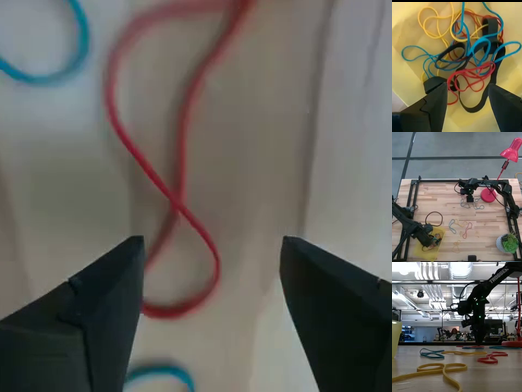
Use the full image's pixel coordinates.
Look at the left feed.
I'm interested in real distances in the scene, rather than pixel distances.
Operator: How much is the distance from the spot at pixel column 232, row 47 to the spot at pixel column 72, row 129?
Robot: 5 centimeters.
Operator: Which is nearer to the camera, would you say: the spot at pixel column 327, row 50 or the spot at pixel column 215, row 348?
Robot: The spot at pixel column 327, row 50.
Operator: If you stretched a string from the spot at pixel column 244, row 136 straight to the spot at pixel column 211, row 297, how long would it be?
Robot: 6 centimeters.
Operator: So is the spot at pixel column 244, row 136 further from the camera than 6.1 centimeters, would you say? True or false?
Robot: True.
Operator: The spot at pixel column 232, row 47 is how far from the camera?
Robot: 10 centimeters.
